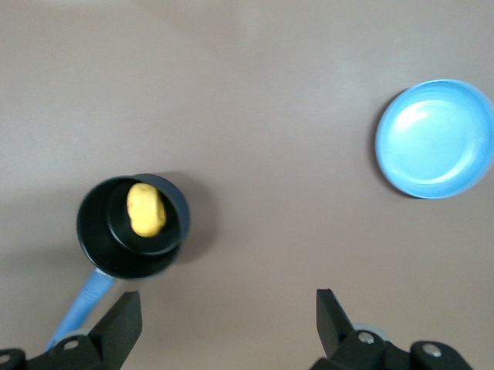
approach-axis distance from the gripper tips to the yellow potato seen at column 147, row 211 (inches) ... 13
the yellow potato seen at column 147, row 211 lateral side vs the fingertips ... left
